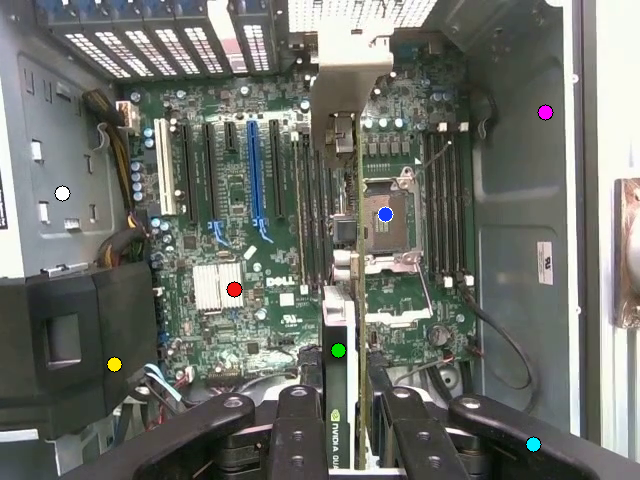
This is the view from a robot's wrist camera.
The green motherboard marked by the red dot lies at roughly 367 millimetres from the camera.
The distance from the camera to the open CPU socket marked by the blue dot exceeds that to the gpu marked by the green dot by 241 millimetres.
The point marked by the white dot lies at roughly 268 millimetres from the camera.
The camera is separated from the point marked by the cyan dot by 84 millimetres.
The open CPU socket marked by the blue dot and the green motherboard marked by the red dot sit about 159 millimetres from each other.
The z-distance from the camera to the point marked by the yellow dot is 270 millimetres.
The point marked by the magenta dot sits 262 millimetres from the camera.
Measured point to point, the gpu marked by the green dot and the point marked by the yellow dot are 206 millimetres apart.
